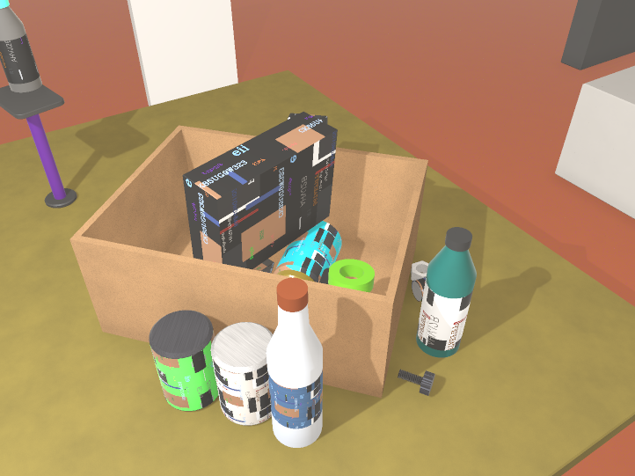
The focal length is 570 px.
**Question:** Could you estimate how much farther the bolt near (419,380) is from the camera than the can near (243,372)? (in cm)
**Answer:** 10.1 centimetres

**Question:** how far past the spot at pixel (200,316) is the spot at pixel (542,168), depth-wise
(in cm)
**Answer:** 159.2 centimetres

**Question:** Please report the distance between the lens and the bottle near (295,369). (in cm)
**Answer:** 57.8 centimetres

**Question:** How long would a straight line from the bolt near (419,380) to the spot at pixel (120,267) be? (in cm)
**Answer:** 39.8 centimetres

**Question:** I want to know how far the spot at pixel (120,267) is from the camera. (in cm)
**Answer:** 70.2 centimetres

